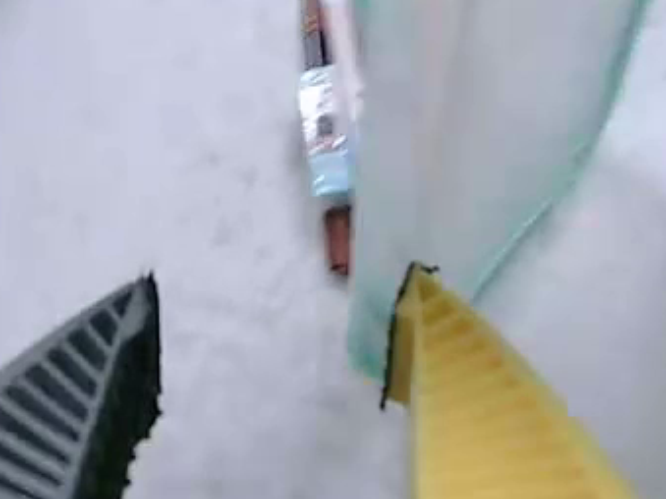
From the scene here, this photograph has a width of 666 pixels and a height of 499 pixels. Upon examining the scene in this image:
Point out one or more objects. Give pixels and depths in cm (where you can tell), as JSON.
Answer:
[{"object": "desk", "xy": [87, 87], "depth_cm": 45.5}, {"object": "pouch", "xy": [517, 28]}, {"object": "slim pen", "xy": [321, 114], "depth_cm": 37.3}]

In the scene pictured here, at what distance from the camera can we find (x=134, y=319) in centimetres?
12.2

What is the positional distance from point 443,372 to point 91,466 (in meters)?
0.04

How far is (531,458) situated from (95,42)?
414 millimetres

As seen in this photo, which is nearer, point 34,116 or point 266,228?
point 266,228

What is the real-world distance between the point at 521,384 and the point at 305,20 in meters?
0.32

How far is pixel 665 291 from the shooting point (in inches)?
12.64

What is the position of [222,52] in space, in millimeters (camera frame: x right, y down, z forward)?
(-53, -97, 427)

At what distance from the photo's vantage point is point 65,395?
0.344 ft

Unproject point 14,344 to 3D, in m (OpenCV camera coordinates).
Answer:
(-0.154, 0.047, 0.421)

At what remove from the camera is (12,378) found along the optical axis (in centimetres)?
10.6

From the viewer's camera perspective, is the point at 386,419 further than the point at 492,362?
Yes

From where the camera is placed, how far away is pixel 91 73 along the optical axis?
457mm

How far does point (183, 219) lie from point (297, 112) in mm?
72

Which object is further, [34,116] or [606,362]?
[34,116]

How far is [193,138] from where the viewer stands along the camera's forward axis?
418 millimetres

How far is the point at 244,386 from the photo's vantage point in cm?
36.8

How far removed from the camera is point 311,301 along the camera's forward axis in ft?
1.21
